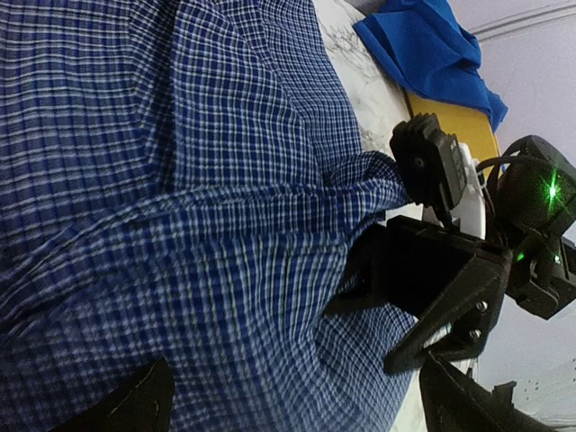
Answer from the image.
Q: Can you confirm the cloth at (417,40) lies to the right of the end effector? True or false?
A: True.
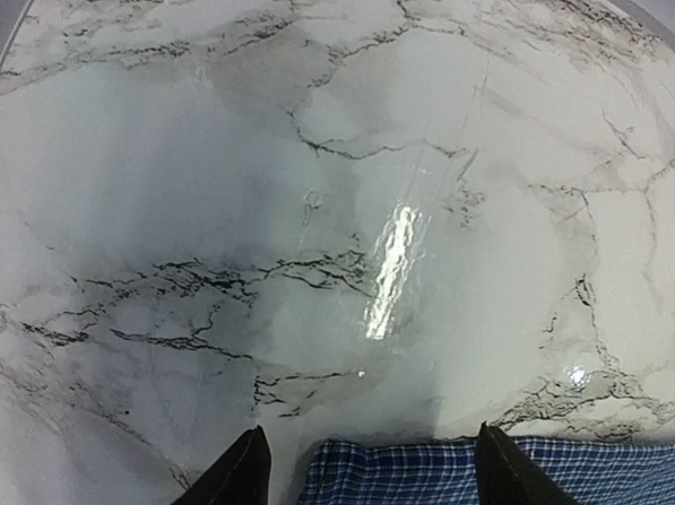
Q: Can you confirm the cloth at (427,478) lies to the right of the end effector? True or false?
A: True.
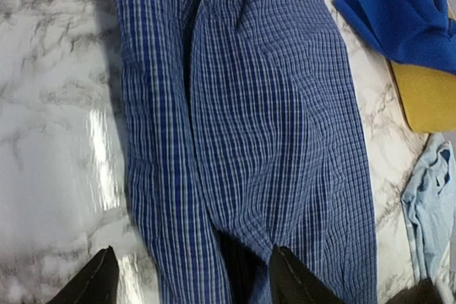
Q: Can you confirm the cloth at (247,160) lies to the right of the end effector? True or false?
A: True.
